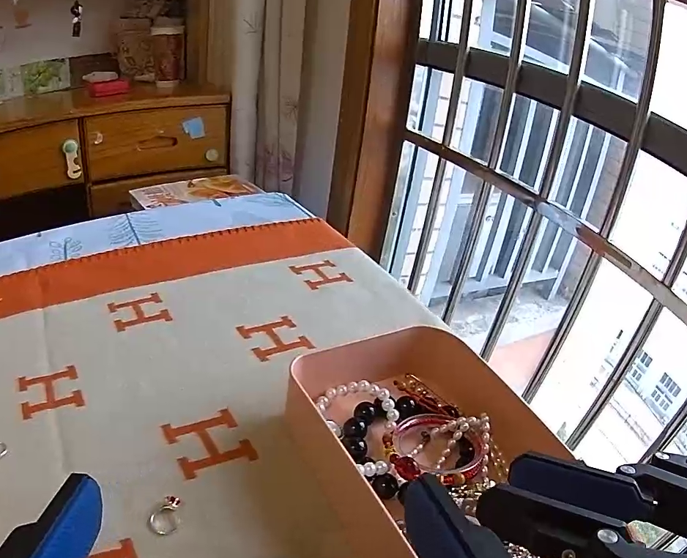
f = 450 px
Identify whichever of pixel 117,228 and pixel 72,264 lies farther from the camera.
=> pixel 117,228
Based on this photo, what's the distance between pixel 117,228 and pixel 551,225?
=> 609 mm
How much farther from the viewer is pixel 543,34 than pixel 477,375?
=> 297 mm
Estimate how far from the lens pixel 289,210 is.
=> 566 mm
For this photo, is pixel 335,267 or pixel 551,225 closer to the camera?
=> pixel 335,267
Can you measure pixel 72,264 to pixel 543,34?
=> 731 mm
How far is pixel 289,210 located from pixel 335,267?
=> 149 mm
